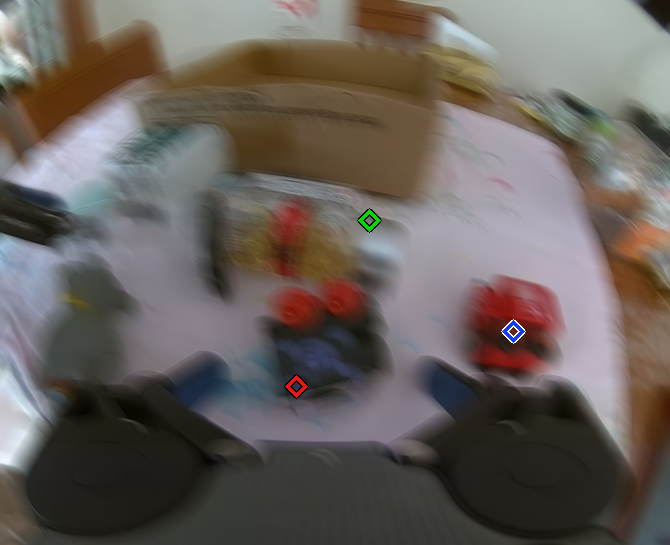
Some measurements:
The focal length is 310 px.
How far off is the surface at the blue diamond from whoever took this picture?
about 5.1 inches

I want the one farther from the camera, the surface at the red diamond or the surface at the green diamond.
the surface at the green diamond

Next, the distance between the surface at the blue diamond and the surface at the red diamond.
about 4.1 inches

